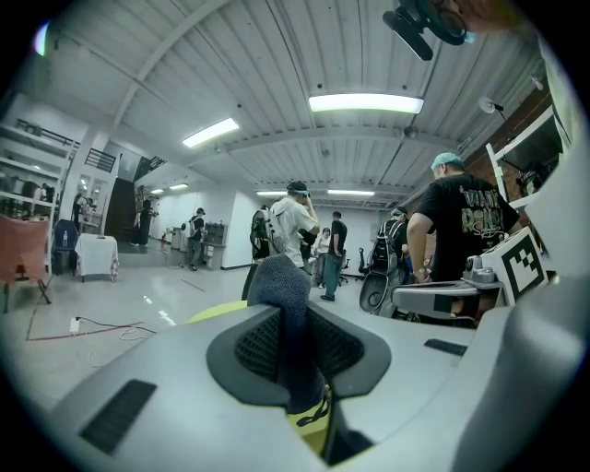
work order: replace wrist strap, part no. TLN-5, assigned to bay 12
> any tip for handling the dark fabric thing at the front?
it's soft, so a gentle grip is fine
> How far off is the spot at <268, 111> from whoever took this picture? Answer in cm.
180
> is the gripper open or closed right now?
closed around a dark fabric item
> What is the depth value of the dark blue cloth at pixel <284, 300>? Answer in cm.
10
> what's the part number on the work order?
the part number is TLN-5.
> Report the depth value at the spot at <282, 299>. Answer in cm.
10
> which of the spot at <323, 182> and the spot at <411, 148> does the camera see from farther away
spot at <323, 182>
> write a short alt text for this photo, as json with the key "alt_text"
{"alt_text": "fisheye view from a gripper in a large white room with people standing around under bright ceiling lights"}
